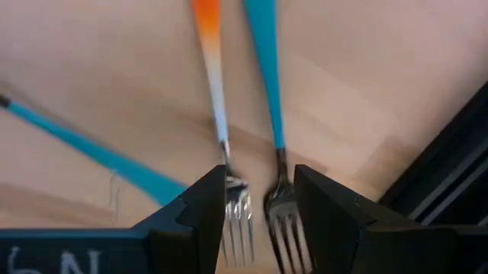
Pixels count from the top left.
Say the robot moves its gripper 40 mm forward in the direction it's pointing. Would the fingertips end up past where they'd be level with the teal handle at (260, 14)?
[A] Yes [B] No
[A] Yes
Going sideways, which direction moves the gripper toward the fork at (242, 215): right or left?
[A] left [B] right
[A] left
Thinking about the teal handle at (260, 14), would the fork at (242, 215) need to go farther away from the camera or closer to the camera to end up in the same spot?
[A] farther [B] closer
[B] closer
